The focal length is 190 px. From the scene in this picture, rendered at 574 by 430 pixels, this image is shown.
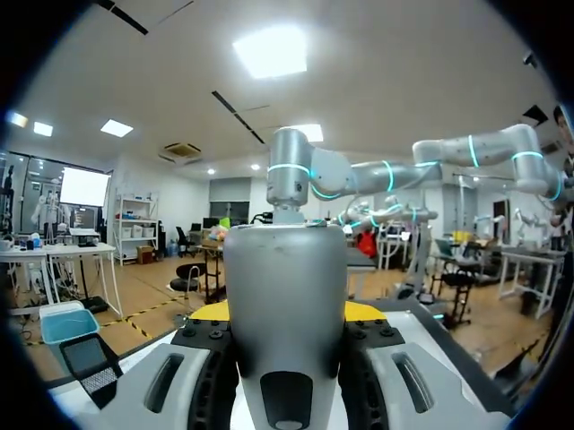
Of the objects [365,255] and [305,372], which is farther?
[365,255]

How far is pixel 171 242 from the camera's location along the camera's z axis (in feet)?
14.82

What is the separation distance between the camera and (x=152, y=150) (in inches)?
126.22

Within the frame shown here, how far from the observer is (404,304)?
0.53m

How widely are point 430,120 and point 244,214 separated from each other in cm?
501.3

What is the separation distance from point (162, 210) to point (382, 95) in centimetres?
538.9

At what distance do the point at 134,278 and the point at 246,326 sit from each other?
3550 millimetres

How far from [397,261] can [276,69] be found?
462.6 cm

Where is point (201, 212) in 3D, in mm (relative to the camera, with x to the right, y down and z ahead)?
(-2883, -287, 5607)

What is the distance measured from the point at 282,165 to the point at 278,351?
1.255 feet

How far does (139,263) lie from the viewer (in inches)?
121.87

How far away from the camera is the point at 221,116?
7.938 ft

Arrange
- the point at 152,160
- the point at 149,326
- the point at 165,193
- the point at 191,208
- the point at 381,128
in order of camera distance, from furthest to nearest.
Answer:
the point at 191,208, the point at 165,193, the point at 152,160, the point at 381,128, the point at 149,326

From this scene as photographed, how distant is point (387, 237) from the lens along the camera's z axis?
4265 mm

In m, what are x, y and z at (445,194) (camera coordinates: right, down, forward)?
(4.618, -0.808, 4.279)

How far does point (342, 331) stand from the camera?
0.244 ft

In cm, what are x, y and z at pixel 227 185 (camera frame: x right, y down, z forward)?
(-193.0, -108.2, 543.6)

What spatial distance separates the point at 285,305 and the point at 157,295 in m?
2.79

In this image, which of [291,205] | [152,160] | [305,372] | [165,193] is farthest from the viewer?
[165,193]

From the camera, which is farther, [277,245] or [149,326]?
[149,326]

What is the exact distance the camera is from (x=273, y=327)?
0.06 meters

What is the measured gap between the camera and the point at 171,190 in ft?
14.80

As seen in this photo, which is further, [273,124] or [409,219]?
[273,124]
